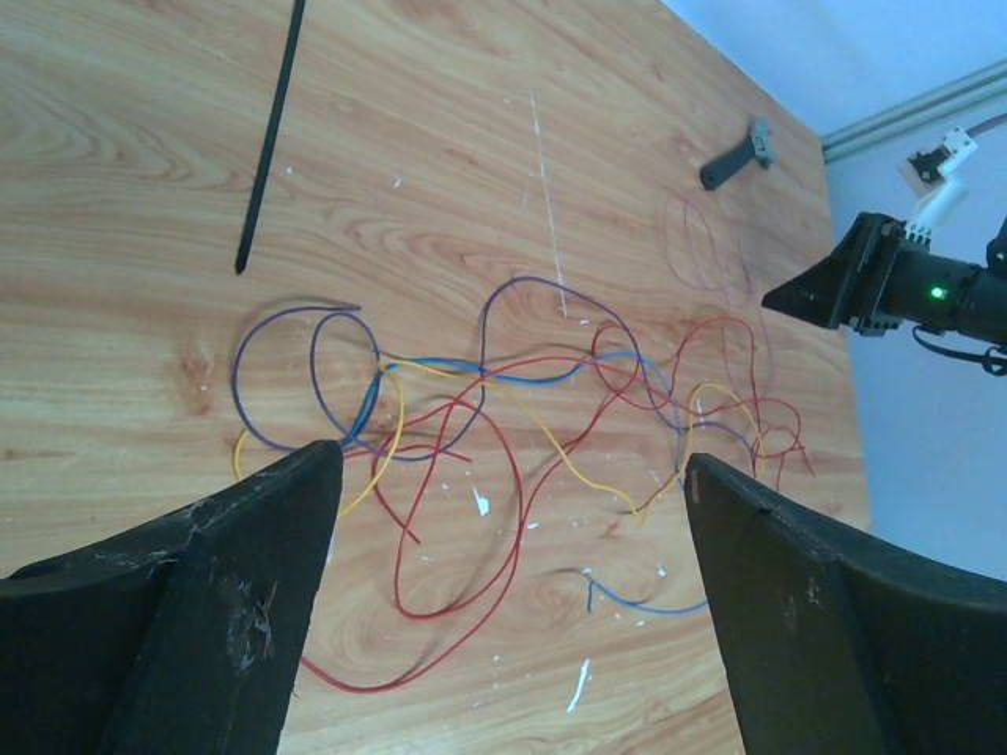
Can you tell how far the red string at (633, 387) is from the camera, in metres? The red string at (633, 387) lies at roughly 0.472 m from the camera.
